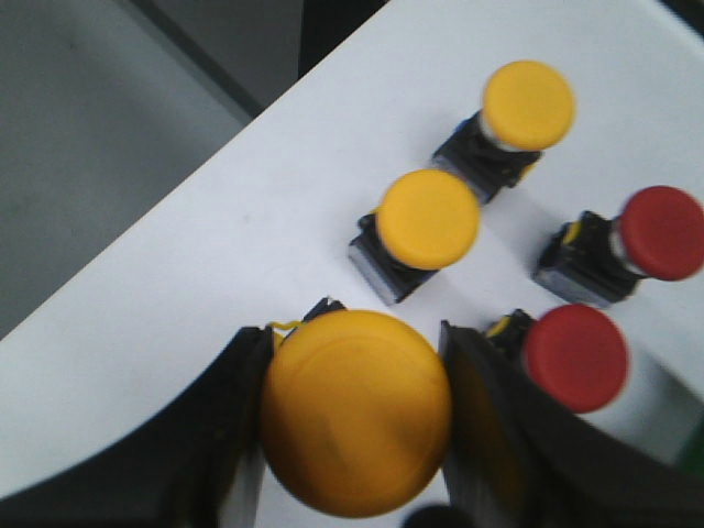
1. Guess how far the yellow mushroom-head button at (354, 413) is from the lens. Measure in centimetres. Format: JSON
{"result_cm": 10.0}
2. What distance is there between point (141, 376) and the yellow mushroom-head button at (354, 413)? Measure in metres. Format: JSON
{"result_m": 0.170}
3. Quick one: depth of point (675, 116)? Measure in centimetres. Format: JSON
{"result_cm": 31.4}
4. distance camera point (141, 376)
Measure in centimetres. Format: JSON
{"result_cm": 24.0}
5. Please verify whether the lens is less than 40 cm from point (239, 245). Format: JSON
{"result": true}
